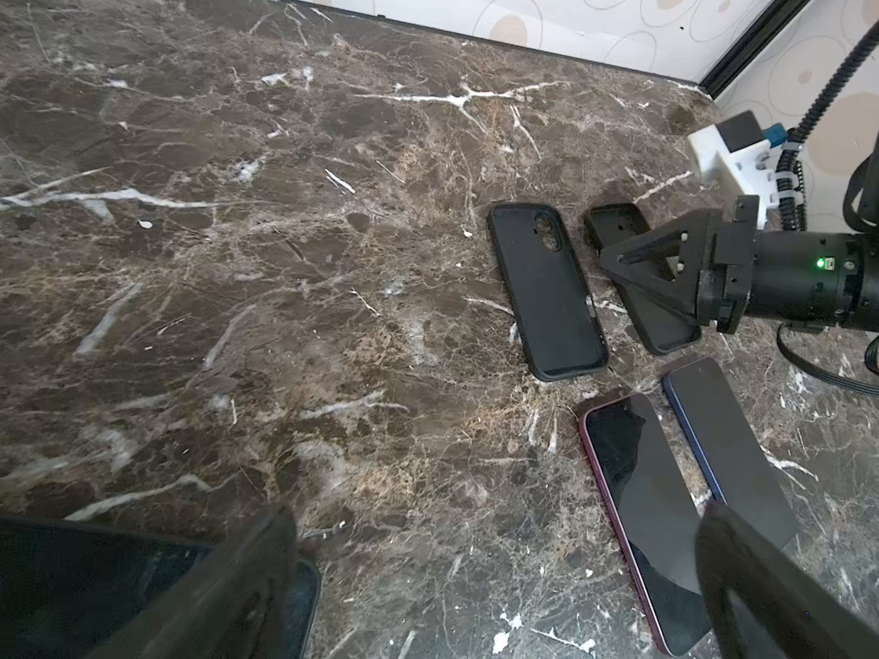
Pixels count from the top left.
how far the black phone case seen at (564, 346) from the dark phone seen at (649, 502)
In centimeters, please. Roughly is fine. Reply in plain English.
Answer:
~12 cm
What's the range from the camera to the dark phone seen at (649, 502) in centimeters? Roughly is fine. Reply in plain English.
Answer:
Close to 29 cm.
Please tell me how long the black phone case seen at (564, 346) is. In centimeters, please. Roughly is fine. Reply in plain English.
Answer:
Looks like 15 cm.
